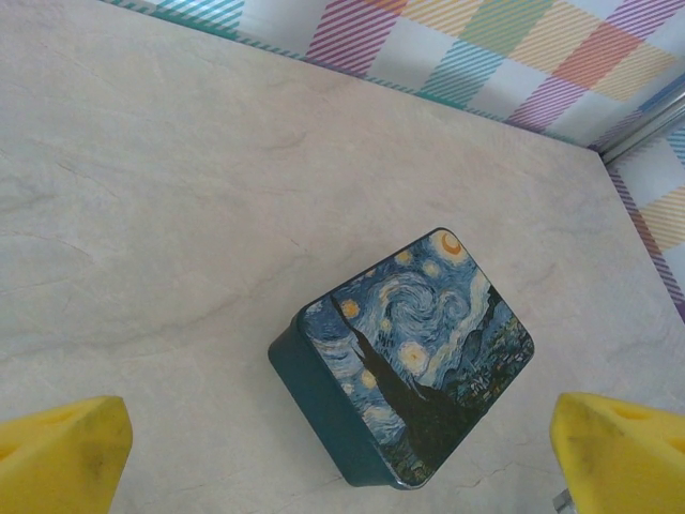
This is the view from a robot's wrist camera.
Give a pixel on a tin, and its distance along the optical axis in millimetres.
(412, 359), 283 millimetres

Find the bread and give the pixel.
Not in view

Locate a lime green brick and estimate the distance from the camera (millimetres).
Lime green brick not visible

